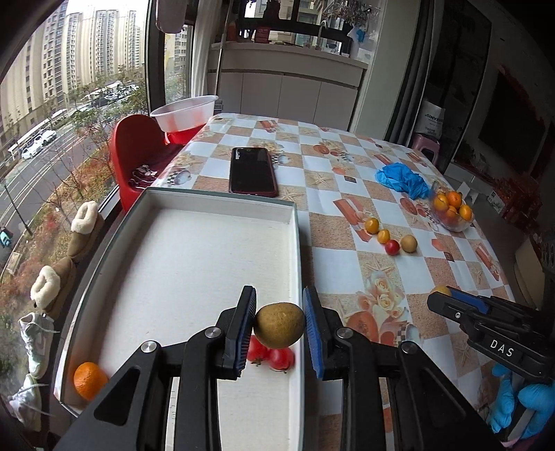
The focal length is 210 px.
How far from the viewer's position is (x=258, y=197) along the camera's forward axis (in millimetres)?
268

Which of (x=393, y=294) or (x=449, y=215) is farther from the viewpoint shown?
(x=449, y=215)

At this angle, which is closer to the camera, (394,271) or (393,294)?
(393,294)

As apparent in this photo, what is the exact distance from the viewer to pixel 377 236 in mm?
303

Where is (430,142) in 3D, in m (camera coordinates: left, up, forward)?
(-1.269, 0.799, 1.349)

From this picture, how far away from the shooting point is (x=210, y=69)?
1152 mm

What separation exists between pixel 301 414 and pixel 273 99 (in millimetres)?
1712

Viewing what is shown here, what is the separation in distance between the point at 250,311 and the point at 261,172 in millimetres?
299

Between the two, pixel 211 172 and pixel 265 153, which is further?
pixel 265 153

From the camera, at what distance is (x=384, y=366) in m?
0.063

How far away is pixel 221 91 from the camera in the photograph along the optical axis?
1.295 m

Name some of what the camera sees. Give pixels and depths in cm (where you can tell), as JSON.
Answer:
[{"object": "brown fruit", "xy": [279, 324], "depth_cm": 10.0}, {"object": "white-lined shallow box", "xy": [215, 243], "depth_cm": 25.1}, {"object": "orange", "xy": [89, 380]}]

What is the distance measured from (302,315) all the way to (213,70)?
1.724m

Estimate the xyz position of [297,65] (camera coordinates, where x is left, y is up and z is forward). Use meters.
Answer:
(-0.122, 1.222, 1.158)

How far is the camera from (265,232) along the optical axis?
0.901ft

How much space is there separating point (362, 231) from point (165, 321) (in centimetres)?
28.4

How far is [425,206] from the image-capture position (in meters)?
0.394

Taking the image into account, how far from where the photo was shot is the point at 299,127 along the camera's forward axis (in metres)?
0.581
